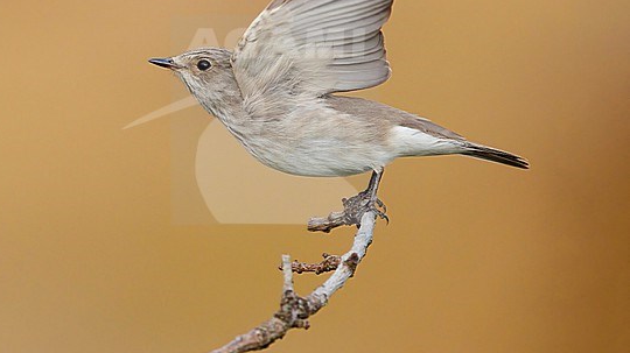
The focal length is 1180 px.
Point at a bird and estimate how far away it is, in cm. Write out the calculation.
Location: (317, 70)
Opposite edges: (149, 59), (527, 164)
Size in pixels = sqrt((527 - 149)^2 + (164 - 59)^2) = 392 px
Actual size ≈ 14.0 cm
Depth = focal length * actual size / size in pixels = 1180 * 14.0 / 392 = 42.1 cm
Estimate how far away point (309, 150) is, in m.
0.42
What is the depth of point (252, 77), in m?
0.42
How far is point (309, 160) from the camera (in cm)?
42.3
